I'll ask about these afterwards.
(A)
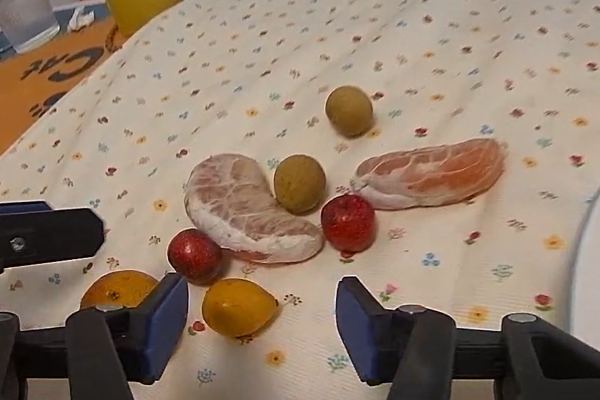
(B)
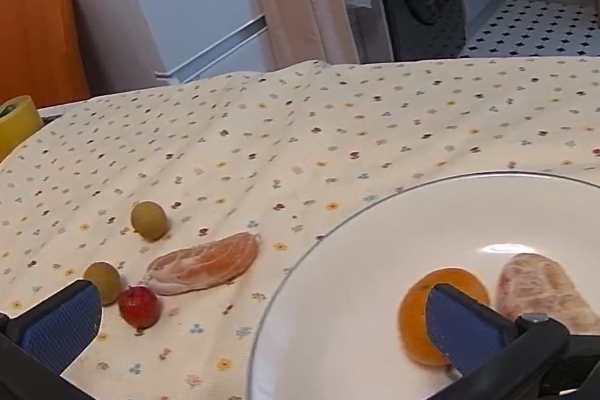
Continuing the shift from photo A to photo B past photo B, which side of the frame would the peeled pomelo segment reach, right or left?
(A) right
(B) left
(B) left
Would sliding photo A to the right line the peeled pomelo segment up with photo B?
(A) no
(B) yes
(A) no
